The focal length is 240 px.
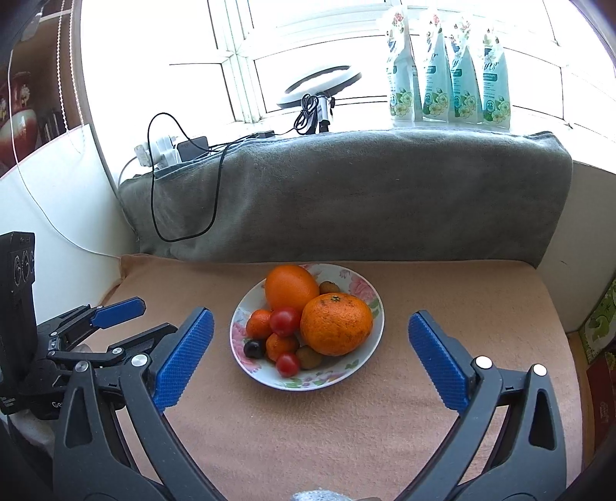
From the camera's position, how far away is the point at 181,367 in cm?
7.3

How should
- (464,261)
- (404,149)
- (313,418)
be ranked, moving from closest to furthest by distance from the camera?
1. (313,418)
2. (404,149)
3. (464,261)

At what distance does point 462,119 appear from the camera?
32.0cm

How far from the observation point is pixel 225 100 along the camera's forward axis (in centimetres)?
86.2

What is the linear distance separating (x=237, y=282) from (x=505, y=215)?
405mm

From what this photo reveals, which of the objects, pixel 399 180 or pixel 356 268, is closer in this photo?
pixel 399 180

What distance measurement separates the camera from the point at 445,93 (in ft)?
0.969

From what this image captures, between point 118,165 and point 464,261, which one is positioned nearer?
point 464,261

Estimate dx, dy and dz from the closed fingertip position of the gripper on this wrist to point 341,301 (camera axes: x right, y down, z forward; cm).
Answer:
(2.8, 1.7, 8.5)

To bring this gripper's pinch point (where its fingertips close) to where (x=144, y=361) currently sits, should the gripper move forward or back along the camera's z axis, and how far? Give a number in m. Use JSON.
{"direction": "back", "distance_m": 0.067}

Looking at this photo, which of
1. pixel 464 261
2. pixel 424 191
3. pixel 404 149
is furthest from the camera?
pixel 464 261

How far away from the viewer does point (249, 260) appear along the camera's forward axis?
375 millimetres

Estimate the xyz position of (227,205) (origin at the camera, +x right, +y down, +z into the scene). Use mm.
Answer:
(-119, -55, 329)

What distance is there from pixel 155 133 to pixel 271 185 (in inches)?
11.38

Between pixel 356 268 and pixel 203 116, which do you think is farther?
pixel 203 116

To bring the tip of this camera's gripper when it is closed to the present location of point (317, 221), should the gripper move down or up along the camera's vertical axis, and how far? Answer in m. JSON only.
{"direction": "up", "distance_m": 0.065}

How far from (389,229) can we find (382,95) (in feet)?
2.730

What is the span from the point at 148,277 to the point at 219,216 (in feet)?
0.861

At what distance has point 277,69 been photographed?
85.5cm

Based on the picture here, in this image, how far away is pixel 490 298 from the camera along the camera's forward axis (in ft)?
0.771

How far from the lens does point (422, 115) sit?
1.138 feet

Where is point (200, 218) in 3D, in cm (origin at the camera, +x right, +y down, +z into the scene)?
(-17.7, -4.1, 35.6)

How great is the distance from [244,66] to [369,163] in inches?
38.39

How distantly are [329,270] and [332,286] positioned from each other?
0.034 m

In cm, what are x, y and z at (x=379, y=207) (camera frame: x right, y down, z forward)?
(8.3, -4.2, 27.3)

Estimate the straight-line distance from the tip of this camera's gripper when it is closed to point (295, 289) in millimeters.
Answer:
129

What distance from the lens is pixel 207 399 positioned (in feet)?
0.694
